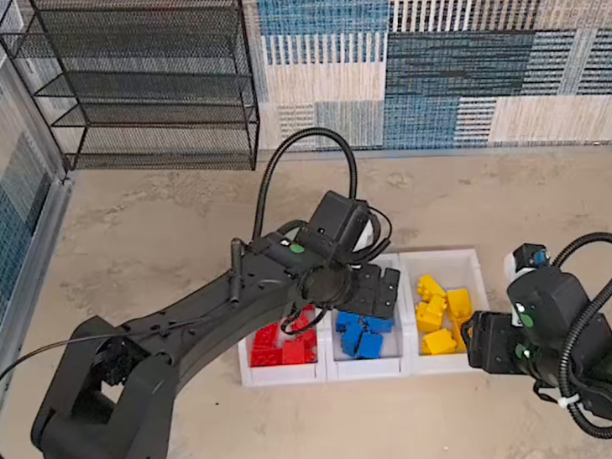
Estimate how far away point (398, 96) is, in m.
1.180
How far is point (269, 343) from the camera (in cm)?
95.2
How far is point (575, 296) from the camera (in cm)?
59.4
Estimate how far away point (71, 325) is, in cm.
102.6
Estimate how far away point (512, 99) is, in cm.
118.5
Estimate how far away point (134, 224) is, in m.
1.140
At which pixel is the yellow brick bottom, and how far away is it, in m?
(437, 343), 0.930 m
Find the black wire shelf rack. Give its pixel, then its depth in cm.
(127, 75), 111.8 cm
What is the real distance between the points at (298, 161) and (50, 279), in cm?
49.2
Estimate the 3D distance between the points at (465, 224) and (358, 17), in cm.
39.8
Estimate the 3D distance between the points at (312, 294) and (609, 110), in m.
0.811
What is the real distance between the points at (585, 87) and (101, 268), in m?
0.914
